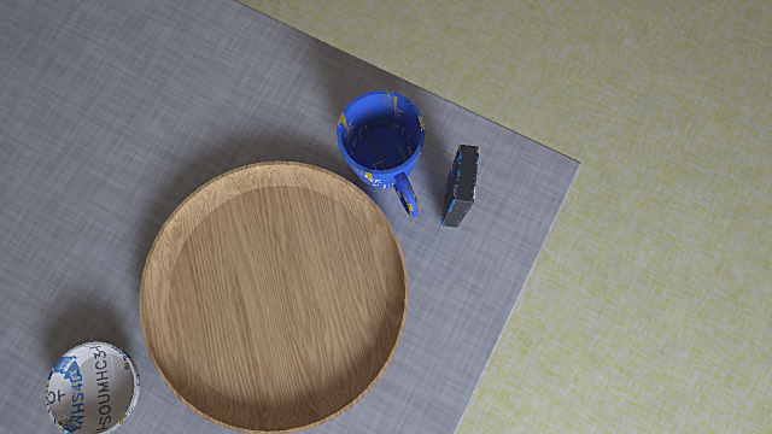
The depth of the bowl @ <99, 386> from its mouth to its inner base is 0.017 meters.
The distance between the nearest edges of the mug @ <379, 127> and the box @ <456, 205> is 0.022 meters.
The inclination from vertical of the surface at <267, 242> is 90 deg.
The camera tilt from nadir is 11 deg.
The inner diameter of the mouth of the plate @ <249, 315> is 0.241 meters.
